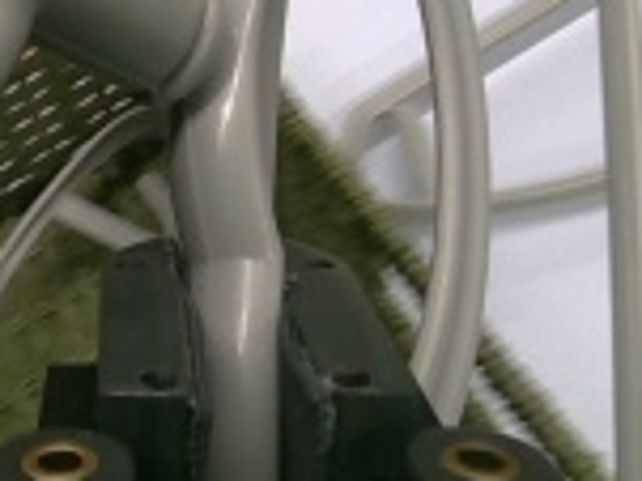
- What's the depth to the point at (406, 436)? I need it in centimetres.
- It's roughly 8.1 centimetres from the lens.
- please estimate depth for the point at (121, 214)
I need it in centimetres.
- It's roughly 37.8 centimetres from the lens.
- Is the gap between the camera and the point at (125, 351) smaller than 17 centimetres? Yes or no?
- yes
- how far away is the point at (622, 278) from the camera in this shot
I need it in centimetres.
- About 36.8 centimetres.
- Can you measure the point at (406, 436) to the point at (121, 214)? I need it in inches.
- They're about 12.3 inches apart.
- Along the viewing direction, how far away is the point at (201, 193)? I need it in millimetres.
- The point at (201, 193) sits about 95 millimetres away.
